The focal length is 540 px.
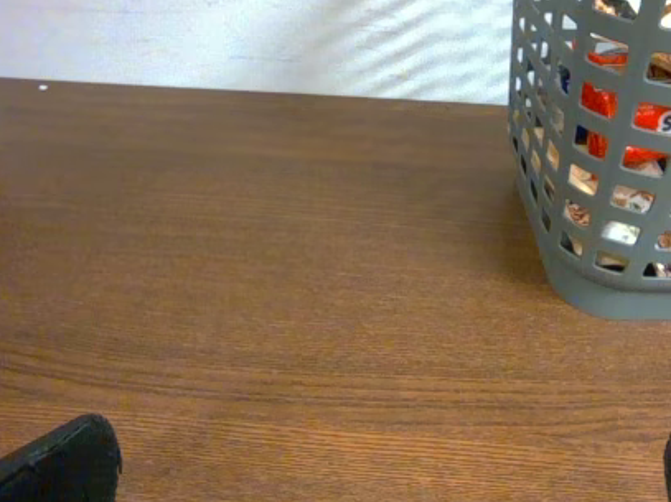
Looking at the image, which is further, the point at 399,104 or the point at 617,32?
the point at 399,104

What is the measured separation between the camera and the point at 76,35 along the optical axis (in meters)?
0.635

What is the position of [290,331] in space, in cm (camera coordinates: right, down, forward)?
(-2.6, 4.9, 33.0)

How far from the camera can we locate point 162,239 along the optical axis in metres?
0.411

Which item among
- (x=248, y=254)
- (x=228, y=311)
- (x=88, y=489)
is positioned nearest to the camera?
(x=88, y=489)

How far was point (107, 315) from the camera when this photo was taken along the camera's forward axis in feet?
1.151

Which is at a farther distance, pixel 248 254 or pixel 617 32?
pixel 248 254

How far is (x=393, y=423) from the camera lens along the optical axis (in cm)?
27.3

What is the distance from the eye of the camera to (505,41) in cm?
54.2

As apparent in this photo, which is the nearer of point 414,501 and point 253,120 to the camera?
point 414,501

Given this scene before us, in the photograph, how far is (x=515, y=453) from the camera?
25.4 centimetres

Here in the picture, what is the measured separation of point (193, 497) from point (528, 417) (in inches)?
6.60

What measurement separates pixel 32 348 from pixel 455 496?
252 millimetres

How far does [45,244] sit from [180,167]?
0.130 meters

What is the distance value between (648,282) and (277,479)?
23.0 centimetres

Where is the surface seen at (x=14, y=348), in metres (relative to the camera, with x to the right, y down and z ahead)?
(-0.183, 0.056, 0.333)

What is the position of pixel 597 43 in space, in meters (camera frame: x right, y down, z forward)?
(0.124, -0.099, 0.239)

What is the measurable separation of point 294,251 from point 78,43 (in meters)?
0.426

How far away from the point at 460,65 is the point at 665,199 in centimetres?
36.7

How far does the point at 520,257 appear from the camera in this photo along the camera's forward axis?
372 millimetres

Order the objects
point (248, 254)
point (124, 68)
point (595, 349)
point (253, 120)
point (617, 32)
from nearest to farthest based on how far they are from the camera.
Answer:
point (617, 32)
point (595, 349)
point (248, 254)
point (253, 120)
point (124, 68)

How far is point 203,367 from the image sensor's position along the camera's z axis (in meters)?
0.311

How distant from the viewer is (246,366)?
310mm
